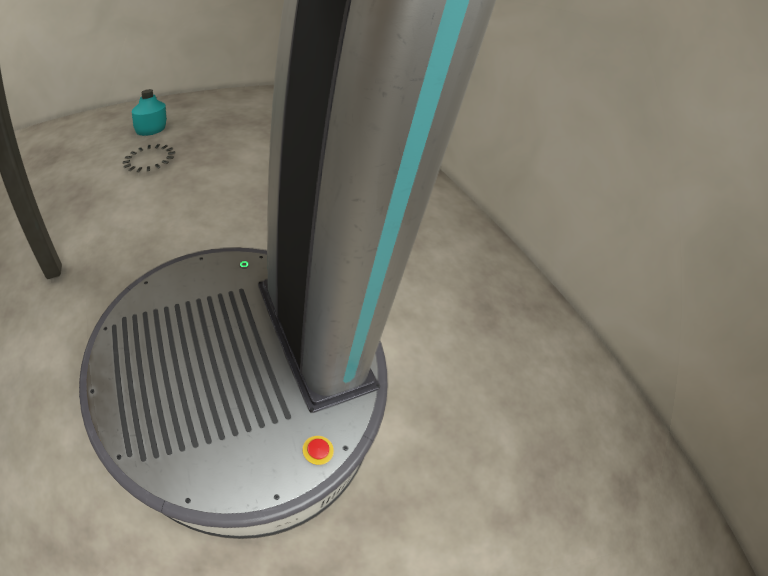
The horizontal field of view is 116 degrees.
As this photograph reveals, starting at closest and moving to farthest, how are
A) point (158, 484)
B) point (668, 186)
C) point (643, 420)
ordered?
point (158, 484) → point (668, 186) → point (643, 420)

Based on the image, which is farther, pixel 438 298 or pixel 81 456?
pixel 438 298

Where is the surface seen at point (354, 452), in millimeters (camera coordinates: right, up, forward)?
(-45, -252, 543)

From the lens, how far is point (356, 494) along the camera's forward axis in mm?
715

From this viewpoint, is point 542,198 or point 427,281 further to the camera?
point 542,198

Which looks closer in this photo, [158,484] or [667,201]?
[158,484]

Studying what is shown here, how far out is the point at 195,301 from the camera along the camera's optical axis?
2.174 ft

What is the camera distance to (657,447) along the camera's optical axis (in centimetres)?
91.6

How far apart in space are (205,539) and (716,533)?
1471 millimetres

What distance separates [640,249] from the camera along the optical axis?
99.2 cm

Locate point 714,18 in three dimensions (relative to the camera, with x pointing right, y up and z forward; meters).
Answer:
(0.883, 0.720, 0.547)

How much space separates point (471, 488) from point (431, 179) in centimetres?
72.2

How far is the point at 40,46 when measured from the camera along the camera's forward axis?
1.172 meters

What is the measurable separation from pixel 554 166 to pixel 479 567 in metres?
1.241

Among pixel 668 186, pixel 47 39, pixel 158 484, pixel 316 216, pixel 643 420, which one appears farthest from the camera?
pixel 47 39

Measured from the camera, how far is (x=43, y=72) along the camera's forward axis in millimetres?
1288

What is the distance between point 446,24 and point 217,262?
66.6cm

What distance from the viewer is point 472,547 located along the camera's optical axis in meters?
0.670

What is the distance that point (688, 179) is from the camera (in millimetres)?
796

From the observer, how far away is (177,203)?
3.969ft

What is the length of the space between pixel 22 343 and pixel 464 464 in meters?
1.220

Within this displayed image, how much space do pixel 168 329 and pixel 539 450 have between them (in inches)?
35.41

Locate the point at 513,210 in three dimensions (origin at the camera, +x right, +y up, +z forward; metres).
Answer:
(0.516, 0.309, 1.433)
